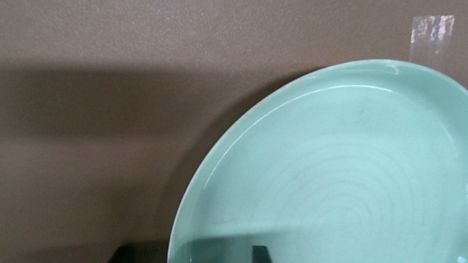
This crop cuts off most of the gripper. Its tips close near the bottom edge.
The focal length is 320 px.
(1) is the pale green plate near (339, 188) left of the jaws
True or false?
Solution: False.
